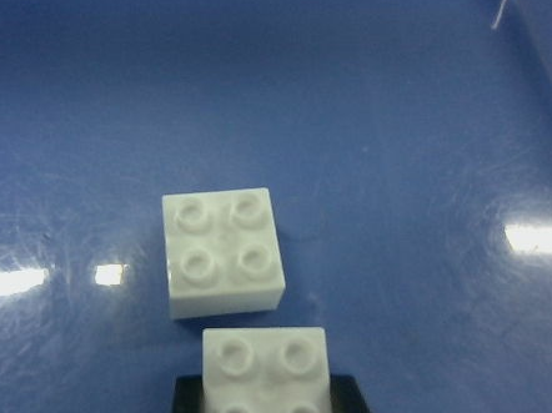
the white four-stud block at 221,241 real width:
3.1 centimeters
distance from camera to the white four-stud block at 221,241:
16.3 centimeters
